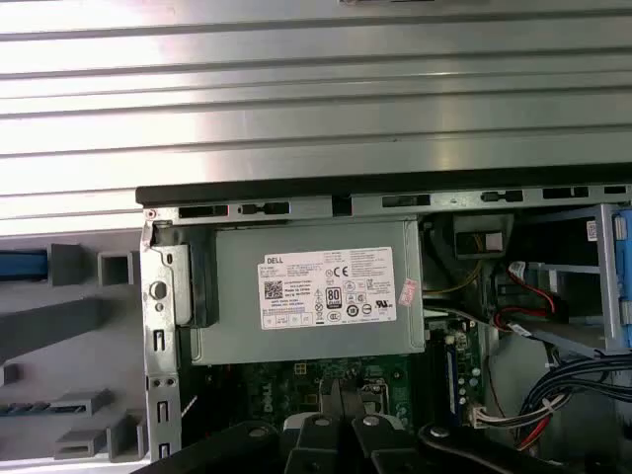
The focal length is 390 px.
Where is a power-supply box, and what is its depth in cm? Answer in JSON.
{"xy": [316, 290], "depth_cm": 22.3}
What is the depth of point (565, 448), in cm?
37.4
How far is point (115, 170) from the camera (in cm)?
37.9
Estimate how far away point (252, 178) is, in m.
0.383
